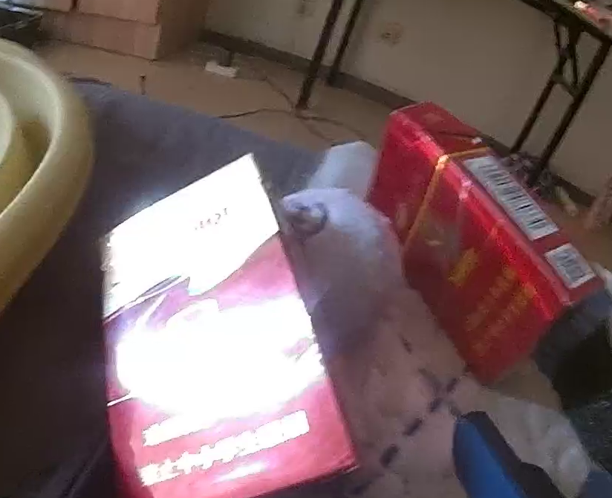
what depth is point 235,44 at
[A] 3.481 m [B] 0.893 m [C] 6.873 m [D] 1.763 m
D
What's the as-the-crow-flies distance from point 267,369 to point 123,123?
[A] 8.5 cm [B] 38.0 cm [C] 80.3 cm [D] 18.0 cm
D
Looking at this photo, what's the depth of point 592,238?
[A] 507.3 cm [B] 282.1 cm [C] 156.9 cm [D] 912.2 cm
C
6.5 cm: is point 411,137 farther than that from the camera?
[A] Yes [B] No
A
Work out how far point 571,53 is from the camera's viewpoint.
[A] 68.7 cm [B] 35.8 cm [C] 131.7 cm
C
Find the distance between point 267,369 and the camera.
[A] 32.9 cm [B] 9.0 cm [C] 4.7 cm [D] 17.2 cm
B
